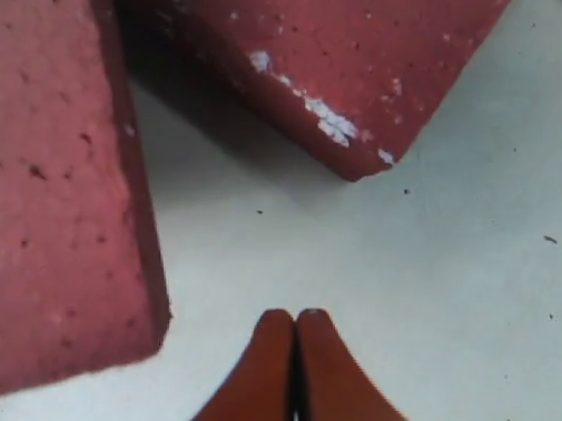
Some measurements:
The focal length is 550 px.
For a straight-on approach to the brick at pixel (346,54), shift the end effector 1 inch right and 2 inches up.
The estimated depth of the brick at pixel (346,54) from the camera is 5 inches.
